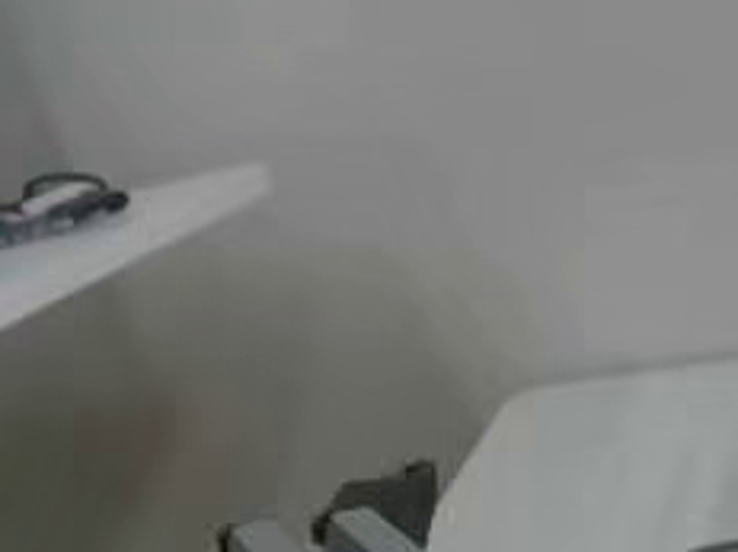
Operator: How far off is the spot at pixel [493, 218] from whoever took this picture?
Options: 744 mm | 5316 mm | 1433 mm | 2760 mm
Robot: 744 mm
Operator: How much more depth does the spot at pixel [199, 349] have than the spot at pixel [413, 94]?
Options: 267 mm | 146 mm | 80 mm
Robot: 146 mm
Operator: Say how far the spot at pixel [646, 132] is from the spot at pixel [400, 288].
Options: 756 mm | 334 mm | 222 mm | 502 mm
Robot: 222 mm
